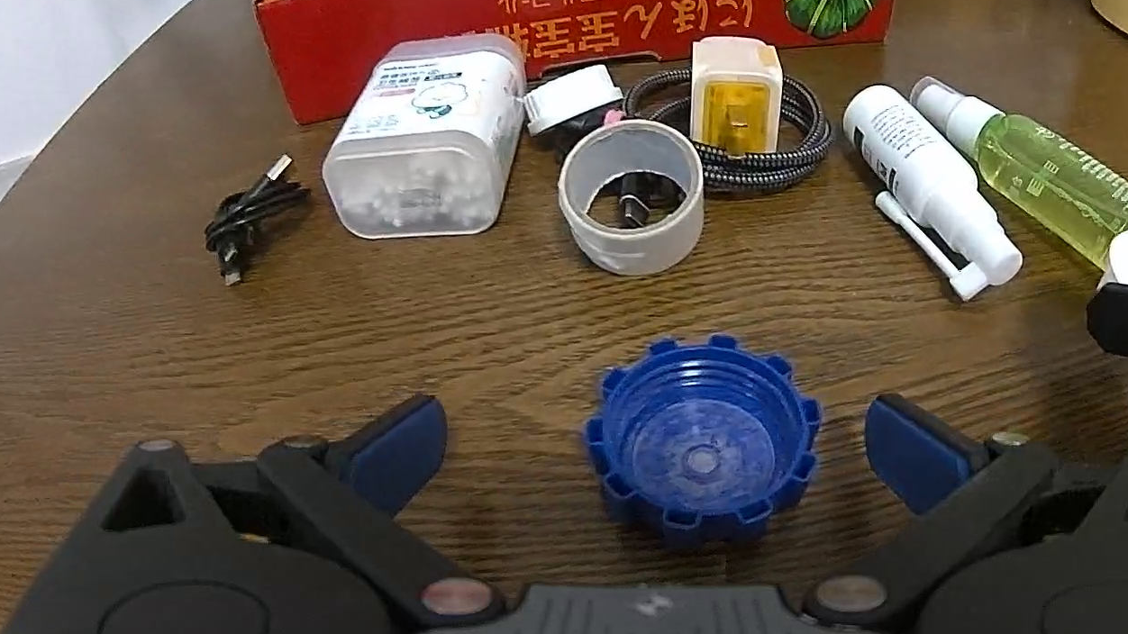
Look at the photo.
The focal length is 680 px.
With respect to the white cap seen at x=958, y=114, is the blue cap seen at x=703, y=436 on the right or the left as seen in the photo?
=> Left
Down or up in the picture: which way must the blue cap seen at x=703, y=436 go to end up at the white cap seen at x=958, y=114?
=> Up
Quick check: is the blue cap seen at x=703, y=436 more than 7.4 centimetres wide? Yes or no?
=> No
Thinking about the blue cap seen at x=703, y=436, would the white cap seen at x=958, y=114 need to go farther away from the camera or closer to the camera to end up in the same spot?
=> Closer
